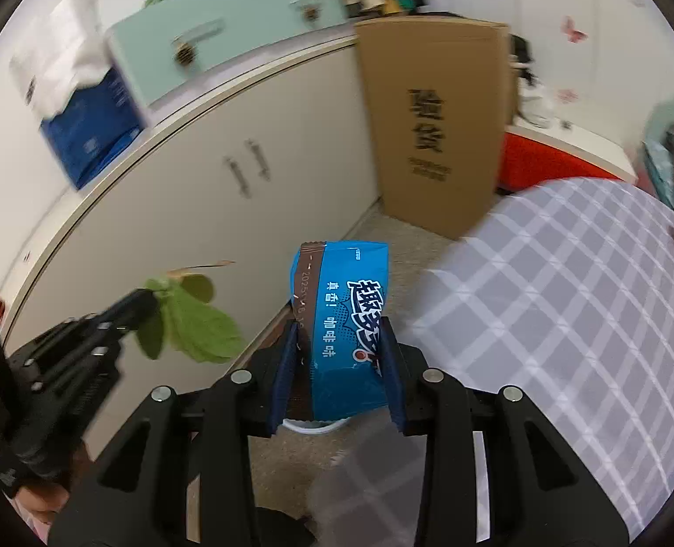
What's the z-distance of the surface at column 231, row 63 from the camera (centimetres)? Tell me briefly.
About 49.5 cm from the camera.
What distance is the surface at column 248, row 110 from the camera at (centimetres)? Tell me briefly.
It's roughly 51.3 cm from the lens.
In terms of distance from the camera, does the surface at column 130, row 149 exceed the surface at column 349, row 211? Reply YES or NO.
NO
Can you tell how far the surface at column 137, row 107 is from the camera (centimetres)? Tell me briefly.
40.0 cm from the camera.
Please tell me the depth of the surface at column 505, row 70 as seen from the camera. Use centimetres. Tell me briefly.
Depth: 48.5 cm.
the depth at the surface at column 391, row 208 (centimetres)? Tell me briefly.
Depth: 114.3 cm.
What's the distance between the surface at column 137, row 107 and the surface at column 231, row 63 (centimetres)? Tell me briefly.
roughly 26.1 cm
